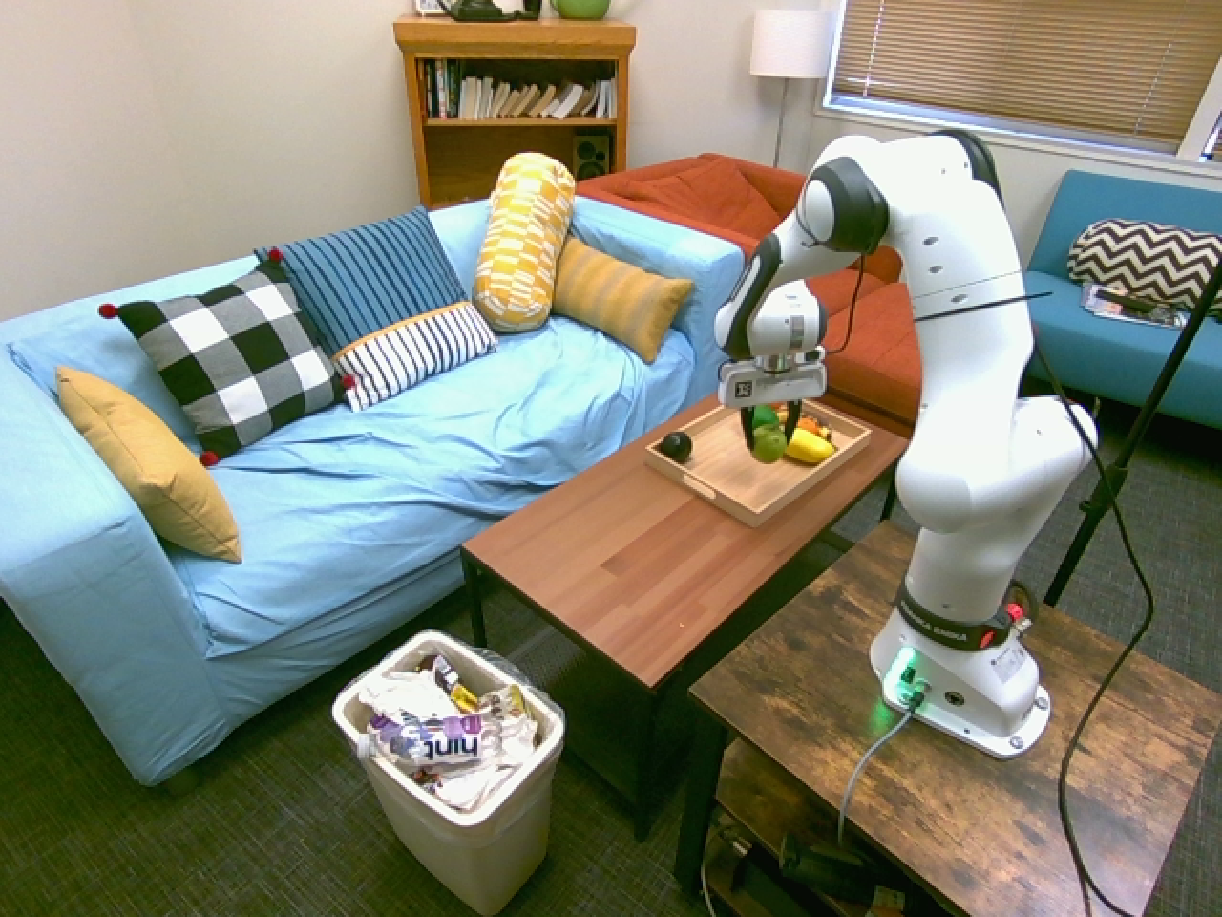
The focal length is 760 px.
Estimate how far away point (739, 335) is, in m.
1.193
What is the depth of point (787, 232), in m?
1.056
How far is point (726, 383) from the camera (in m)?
1.362
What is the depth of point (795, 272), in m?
1.063
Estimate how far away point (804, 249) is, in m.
1.034
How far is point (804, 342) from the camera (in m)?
1.223
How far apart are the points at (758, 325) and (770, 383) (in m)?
0.210
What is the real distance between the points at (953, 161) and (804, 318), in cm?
40.1
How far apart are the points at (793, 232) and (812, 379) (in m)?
0.400
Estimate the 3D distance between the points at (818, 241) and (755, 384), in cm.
39.4
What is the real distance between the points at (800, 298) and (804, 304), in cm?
1.4
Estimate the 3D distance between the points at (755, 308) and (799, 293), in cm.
13.7
